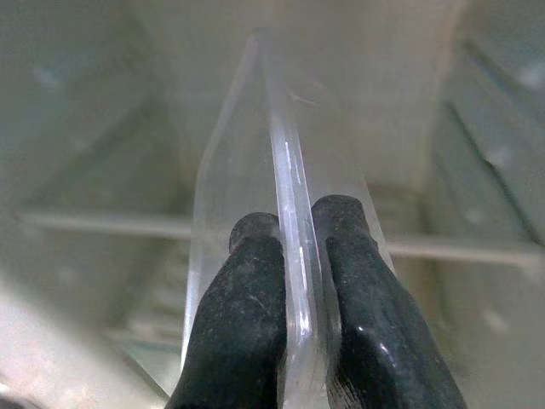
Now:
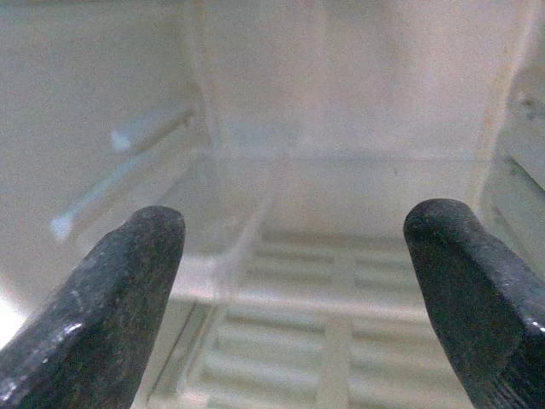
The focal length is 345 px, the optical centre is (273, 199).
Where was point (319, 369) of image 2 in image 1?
hidden
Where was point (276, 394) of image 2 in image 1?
hidden
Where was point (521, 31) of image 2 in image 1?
out of view
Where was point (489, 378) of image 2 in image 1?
on the gripper
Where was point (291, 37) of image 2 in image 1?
out of view
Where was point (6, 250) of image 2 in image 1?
out of view
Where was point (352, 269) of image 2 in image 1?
hidden
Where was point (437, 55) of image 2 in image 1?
out of view
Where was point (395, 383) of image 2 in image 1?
hidden
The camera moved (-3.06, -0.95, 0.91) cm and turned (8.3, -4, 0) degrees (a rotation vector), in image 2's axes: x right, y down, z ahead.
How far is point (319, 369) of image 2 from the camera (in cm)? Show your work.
Match in image 1: hidden, so can't triangulate
Depth by eye ≈ 33.7 cm
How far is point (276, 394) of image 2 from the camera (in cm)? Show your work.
Match in image 1: hidden, so can't triangulate
Depth by eye ≈ 32.3 cm
